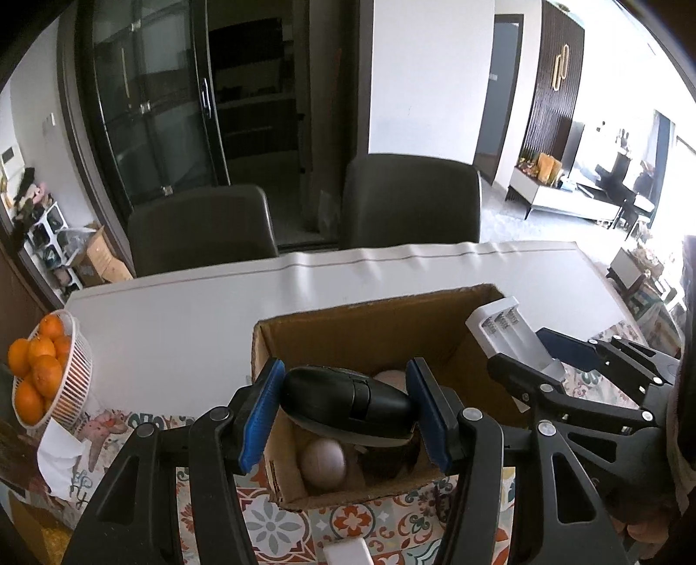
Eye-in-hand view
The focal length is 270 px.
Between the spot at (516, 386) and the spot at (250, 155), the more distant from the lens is the spot at (250, 155).
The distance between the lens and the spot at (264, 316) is 41.1 centimeters.
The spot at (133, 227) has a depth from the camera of 46.4 centimeters.
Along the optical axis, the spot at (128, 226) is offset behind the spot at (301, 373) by 36.7 centimeters.
